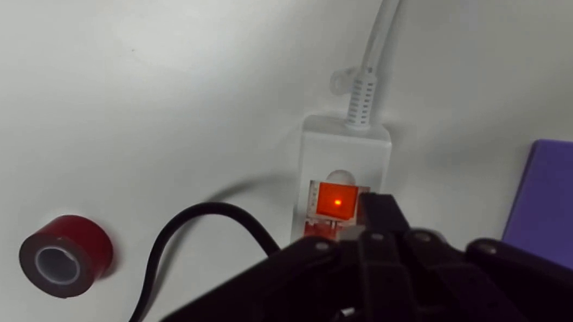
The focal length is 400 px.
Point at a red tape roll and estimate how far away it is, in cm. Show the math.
Position in the image: (66, 251)
Endpoints: (35, 285), (96, 224)
Span in the image = √((96 − 35)² + (285 − 224)²) = 86 px
Physical span ≈ 5.7 cm
Depth = focal length × physical span ÷ span in the image = 400 × 5.7 ÷ 86 = 26.5 cm
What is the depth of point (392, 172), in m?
0.255
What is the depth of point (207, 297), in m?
0.097
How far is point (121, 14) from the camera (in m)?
0.230
